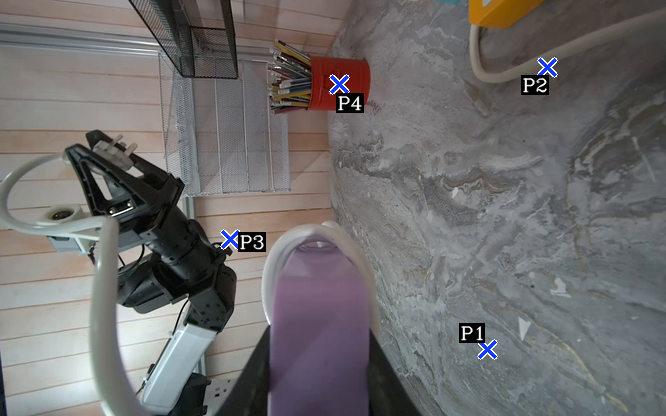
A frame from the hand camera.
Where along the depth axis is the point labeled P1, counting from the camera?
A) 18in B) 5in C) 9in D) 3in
C) 9in
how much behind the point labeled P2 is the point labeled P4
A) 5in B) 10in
B) 10in
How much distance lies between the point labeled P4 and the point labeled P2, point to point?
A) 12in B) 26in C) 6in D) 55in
A) 12in
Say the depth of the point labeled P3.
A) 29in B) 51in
A) 29in
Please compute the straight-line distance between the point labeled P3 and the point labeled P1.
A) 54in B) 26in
B) 26in
